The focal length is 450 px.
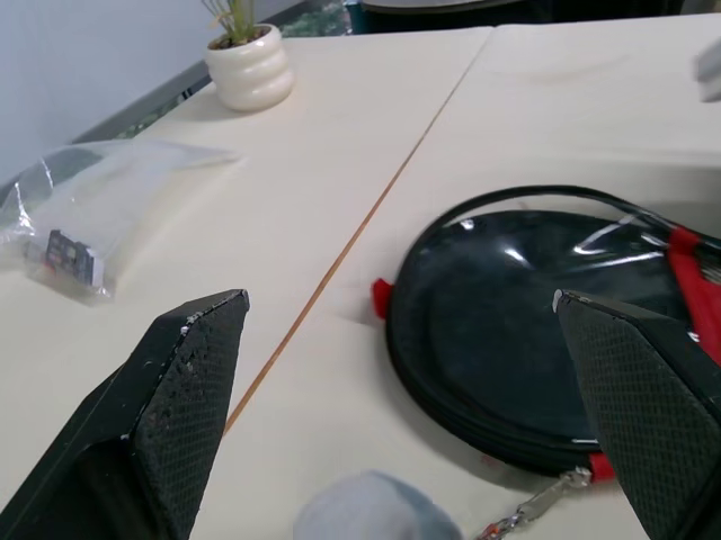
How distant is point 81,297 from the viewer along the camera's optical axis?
350 millimetres

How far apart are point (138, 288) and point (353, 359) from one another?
0.636 feet

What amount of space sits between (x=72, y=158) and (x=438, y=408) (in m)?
0.437

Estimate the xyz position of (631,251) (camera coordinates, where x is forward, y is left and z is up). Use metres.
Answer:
(0.259, -0.160, 0.013)

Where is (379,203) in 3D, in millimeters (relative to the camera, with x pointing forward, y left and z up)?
(360, -16, 56)

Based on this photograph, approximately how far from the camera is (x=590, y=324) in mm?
84

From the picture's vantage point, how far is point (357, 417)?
22.5cm

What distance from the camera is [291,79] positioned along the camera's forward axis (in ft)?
1.847

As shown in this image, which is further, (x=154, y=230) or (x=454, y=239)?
(x=154, y=230)

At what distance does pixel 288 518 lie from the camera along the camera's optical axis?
0.196 m

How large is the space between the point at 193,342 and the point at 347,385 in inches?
6.89

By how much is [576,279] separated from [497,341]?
59mm

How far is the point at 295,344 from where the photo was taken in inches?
10.56

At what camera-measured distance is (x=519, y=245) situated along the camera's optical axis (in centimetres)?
27.5

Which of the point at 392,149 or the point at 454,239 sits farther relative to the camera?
the point at 392,149

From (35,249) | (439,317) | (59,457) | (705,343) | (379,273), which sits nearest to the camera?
(59,457)

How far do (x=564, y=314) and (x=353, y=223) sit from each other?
25.9 centimetres

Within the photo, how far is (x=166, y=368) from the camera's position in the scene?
0.065 meters

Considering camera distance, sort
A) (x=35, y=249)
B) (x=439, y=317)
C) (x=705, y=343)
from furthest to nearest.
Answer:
(x=35, y=249), (x=439, y=317), (x=705, y=343)

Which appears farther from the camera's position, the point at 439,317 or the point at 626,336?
the point at 439,317

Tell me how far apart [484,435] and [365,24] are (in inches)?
35.72

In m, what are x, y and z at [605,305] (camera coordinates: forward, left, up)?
(0.081, -0.045, -0.006)

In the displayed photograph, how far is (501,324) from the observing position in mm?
240
